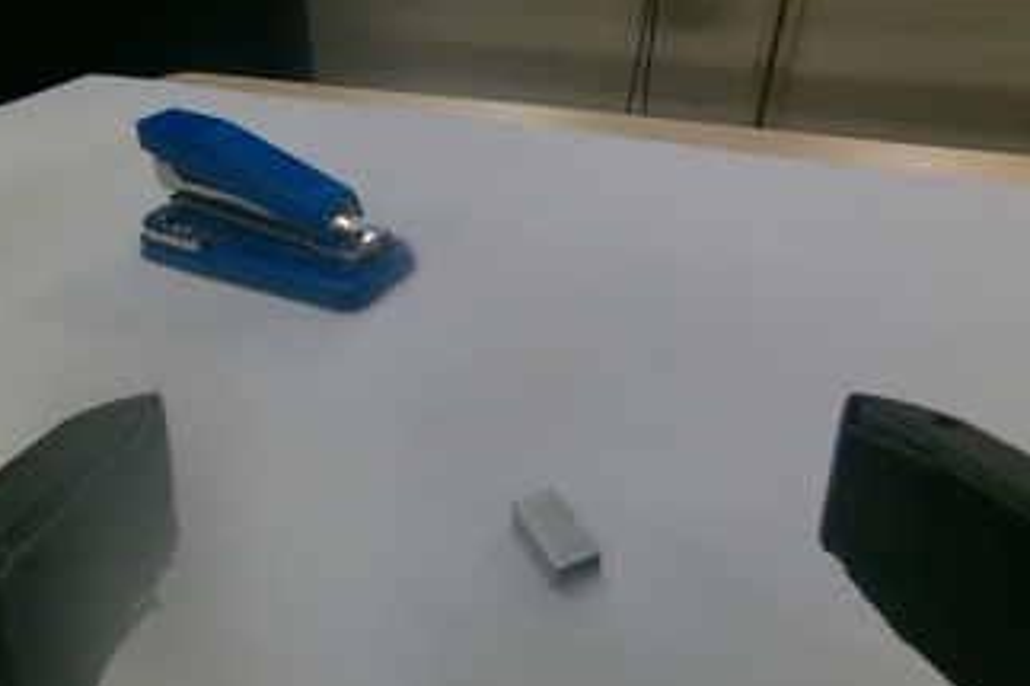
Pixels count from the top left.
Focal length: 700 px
the staple block at (559, 537) width (real)	0.015 meters.
the staple block at (559, 537) size along longest axis	0.024 meters.
